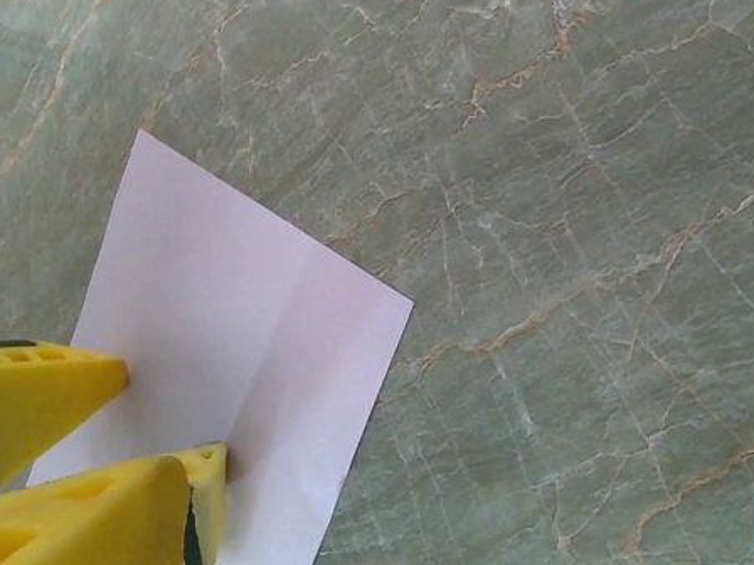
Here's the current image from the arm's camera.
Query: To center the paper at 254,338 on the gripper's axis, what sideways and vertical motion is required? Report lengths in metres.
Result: 0.082m to the left and 0.065m down
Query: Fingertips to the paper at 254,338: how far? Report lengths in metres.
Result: 0.169m
